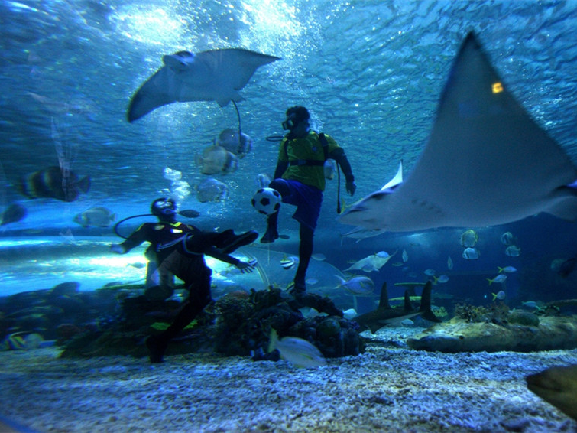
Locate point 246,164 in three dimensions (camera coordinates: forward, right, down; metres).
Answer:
(11.40, -1.71, -2.11)

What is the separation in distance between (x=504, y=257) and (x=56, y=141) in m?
30.4

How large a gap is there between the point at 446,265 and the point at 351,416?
27739 millimetres

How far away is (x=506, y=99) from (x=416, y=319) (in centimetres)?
1154

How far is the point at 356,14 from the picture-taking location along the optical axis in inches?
221

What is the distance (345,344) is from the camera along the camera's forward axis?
3.55 meters

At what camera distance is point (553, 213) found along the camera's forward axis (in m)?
2.53

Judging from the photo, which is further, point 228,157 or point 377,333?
point 377,333

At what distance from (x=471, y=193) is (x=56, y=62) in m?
8.01

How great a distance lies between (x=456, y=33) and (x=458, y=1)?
805 mm

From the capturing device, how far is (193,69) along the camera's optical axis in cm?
422

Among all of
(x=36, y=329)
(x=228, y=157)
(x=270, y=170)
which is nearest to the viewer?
(x=228, y=157)

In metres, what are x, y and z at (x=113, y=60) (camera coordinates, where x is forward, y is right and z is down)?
(6.09, -3.79, -3.37)

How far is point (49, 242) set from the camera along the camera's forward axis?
14.9m

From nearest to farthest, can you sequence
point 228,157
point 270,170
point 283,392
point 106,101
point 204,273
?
point 283,392 → point 204,273 → point 228,157 → point 106,101 → point 270,170

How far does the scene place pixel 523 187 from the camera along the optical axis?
2002mm

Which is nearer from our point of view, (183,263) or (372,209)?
(372,209)

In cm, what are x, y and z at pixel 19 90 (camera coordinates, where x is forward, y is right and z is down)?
(666, -634, -297)

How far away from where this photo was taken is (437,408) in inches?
71.0

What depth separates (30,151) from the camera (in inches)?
366

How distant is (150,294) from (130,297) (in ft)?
1.20

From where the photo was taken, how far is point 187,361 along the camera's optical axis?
141 inches

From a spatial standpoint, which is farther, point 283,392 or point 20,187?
point 20,187
